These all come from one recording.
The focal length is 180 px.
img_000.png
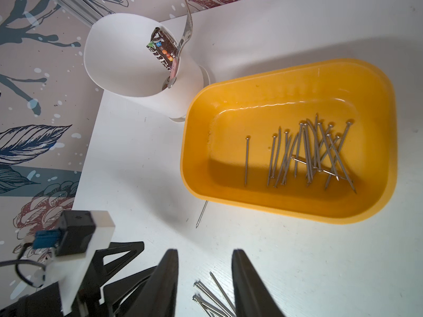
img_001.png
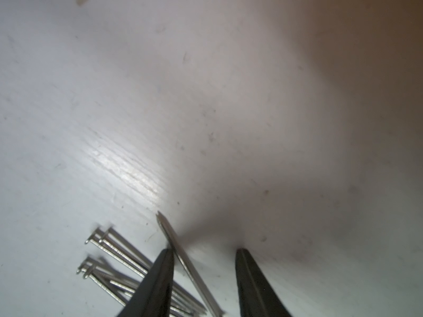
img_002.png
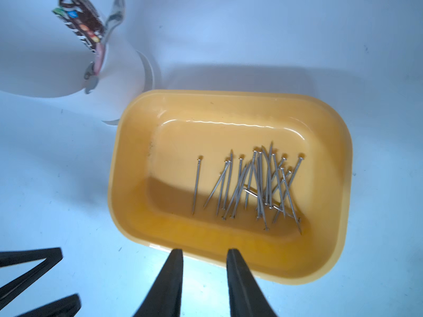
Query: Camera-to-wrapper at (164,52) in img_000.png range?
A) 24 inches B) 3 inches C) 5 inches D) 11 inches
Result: D) 11 inches
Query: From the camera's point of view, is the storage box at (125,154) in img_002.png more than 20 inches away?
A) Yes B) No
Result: B) No
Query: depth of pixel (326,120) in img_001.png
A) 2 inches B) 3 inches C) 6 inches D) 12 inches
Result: B) 3 inches
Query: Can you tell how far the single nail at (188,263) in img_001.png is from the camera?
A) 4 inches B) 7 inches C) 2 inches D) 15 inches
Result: A) 4 inches
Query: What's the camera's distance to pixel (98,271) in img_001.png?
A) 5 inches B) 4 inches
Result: B) 4 inches
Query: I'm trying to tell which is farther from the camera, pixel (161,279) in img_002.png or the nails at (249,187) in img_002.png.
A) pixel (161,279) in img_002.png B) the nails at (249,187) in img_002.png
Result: B) the nails at (249,187) in img_002.png
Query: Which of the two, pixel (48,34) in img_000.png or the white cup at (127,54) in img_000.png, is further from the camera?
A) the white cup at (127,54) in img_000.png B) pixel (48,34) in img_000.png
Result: B) pixel (48,34) in img_000.png
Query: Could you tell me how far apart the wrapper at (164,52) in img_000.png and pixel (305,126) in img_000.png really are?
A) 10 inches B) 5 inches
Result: A) 10 inches
